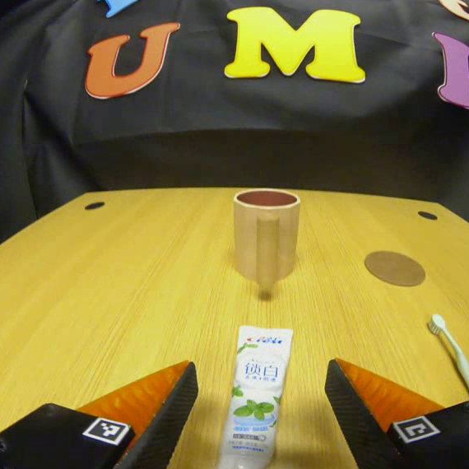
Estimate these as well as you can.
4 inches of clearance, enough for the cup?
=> Yes
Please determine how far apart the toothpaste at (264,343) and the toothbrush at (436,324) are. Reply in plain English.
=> Just about 7.0 inches.
